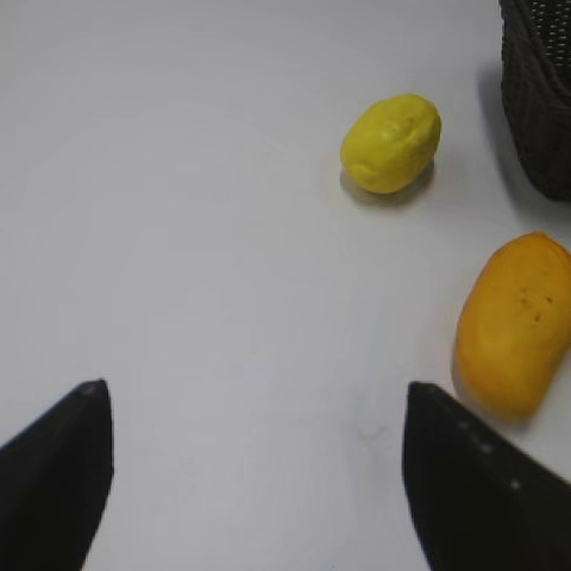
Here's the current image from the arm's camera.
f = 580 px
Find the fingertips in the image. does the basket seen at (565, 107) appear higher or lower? higher
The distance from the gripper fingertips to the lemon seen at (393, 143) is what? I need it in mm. 328 mm
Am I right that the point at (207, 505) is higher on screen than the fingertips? no
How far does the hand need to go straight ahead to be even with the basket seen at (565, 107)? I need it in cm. 28.1 cm
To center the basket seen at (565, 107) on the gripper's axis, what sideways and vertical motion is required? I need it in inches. 7.7 in to the right and 1.5 in up
